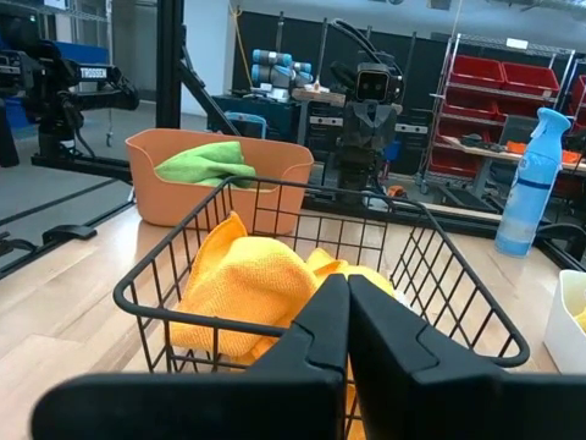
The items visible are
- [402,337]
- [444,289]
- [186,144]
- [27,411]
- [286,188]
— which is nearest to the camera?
[402,337]

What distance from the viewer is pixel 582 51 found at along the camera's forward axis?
3.73 metres

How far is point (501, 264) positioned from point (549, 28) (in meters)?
4.38

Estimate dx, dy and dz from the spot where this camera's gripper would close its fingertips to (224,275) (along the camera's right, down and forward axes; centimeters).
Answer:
(-5.9, 1.7, 14.8)

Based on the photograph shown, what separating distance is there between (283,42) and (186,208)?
12.732 ft

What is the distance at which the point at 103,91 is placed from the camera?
0.82m

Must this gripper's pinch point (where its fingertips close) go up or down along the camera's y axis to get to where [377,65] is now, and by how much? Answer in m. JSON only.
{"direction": "up", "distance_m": 0.243}

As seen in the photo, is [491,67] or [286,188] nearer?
[286,188]

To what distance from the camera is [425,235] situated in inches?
27.53

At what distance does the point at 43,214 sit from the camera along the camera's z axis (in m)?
2.74

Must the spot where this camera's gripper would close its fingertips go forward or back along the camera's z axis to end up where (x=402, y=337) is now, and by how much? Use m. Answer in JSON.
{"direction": "back", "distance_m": 0.040}

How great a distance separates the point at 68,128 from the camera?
0.81 metres

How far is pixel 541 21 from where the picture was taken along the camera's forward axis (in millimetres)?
3814

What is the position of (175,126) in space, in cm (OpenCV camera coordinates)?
(-21.9, -17.4, 74.9)

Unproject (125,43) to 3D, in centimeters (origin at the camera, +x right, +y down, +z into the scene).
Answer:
(-179.1, -188.6, 430.3)

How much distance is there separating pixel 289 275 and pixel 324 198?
517 millimetres

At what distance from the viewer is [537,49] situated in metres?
3.65

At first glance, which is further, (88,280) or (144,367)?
(88,280)

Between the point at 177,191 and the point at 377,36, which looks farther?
the point at 377,36

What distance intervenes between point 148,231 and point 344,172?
36.0 cm

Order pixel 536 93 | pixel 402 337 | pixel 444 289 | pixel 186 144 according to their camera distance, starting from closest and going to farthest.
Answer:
pixel 402 337 < pixel 444 289 < pixel 186 144 < pixel 536 93

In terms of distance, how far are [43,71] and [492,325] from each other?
2.780 ft

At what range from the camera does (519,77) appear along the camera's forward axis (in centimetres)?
365.7

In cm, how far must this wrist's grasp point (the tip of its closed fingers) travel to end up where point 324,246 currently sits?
49.2

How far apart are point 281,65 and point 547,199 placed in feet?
7.85

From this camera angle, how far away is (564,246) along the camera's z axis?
28.17 inches

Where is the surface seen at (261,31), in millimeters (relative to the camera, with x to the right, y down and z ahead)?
(-312, -1909, 4027)
